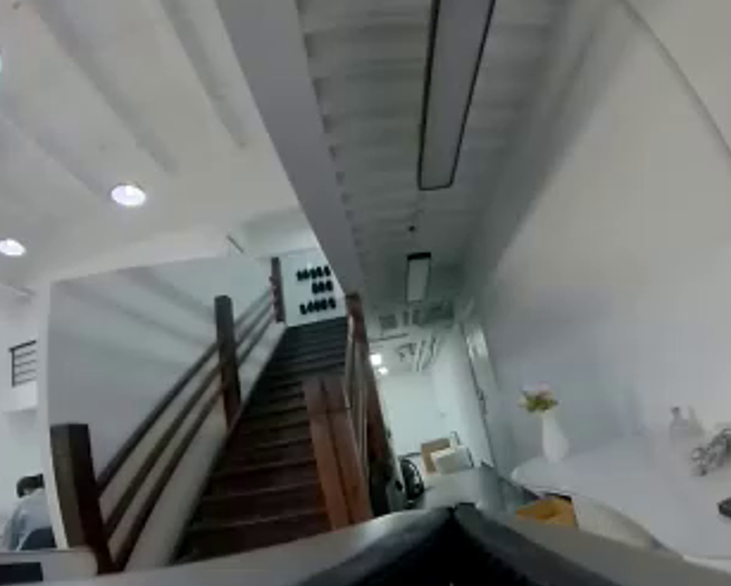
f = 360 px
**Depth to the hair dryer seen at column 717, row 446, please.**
0.55 meters

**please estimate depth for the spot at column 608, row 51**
1.01 meters

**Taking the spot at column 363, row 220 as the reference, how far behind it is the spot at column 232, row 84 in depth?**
2.14 meters

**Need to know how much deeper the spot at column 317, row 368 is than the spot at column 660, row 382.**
3.20 meters

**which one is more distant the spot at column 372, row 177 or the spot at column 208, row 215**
the spot at column 208, row 215

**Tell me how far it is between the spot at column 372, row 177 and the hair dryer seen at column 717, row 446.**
2.29 meters

